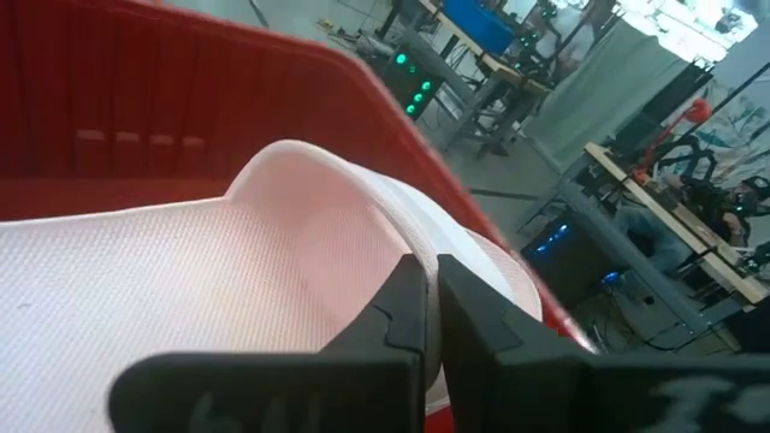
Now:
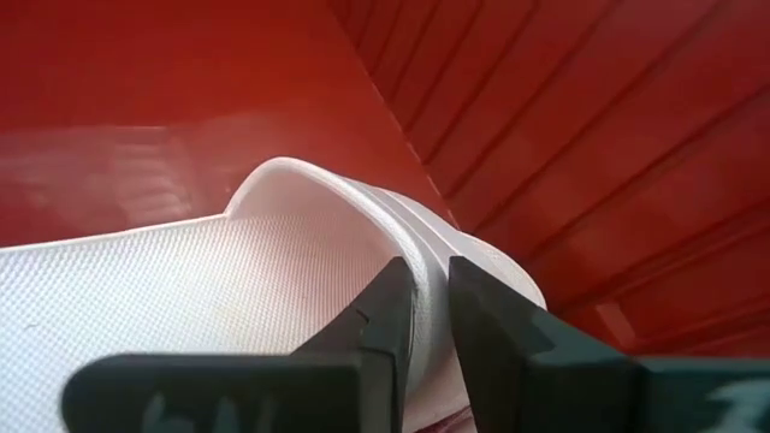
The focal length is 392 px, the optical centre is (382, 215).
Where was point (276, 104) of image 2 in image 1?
hidden
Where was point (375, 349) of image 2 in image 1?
on the gripper
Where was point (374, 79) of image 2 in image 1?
hidden
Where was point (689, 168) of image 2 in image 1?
hidden
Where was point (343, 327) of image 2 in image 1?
on the gripper
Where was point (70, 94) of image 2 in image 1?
hidden
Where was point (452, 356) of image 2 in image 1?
on the gripper
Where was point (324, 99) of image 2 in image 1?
hidden
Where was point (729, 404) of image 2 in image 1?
on the gripper
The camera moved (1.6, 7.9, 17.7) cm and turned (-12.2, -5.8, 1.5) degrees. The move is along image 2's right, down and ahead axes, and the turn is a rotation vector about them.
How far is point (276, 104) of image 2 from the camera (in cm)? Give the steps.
In image 1: hidden, so can't triangulate
Estimated depth ≈ 27.8 cm
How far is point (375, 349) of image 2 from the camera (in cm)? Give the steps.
In image 1: it moves with the camera, so can't triangulate
Estimated depth ≈ 6.2 cm
